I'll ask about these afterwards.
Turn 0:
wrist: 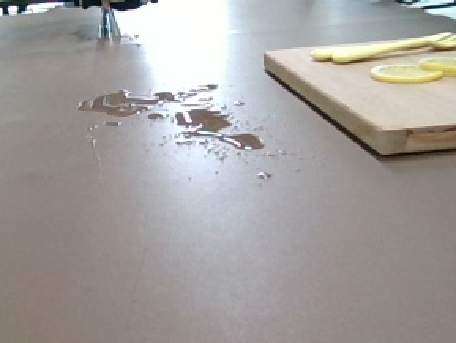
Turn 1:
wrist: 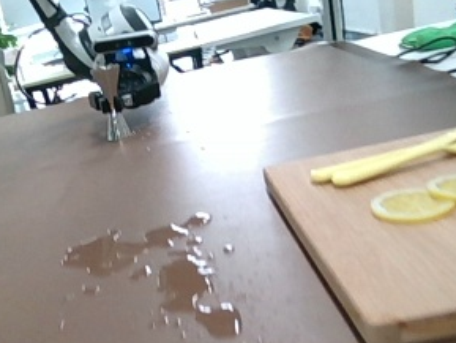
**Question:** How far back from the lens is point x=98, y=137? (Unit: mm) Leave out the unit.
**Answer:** 1086

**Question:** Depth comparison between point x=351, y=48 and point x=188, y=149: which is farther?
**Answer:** point x=351, y=48

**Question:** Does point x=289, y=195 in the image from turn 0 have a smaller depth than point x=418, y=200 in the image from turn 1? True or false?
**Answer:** True.

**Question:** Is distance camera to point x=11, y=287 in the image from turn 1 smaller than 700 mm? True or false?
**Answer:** True.

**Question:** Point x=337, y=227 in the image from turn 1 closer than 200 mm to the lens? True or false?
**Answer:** False.

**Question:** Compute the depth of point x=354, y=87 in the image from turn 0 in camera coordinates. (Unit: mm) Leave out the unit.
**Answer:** 516

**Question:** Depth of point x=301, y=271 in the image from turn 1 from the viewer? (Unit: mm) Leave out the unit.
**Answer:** 433

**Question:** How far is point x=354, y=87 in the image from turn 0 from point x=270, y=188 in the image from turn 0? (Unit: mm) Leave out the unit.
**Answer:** 185

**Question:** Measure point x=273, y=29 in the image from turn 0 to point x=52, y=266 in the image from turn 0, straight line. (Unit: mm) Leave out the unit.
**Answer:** 781

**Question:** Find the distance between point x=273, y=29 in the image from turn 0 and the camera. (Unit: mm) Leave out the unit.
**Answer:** 1003

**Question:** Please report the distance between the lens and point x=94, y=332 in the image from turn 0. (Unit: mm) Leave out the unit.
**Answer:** 230

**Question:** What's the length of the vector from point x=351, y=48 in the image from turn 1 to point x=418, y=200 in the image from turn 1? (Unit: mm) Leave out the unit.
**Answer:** 1068

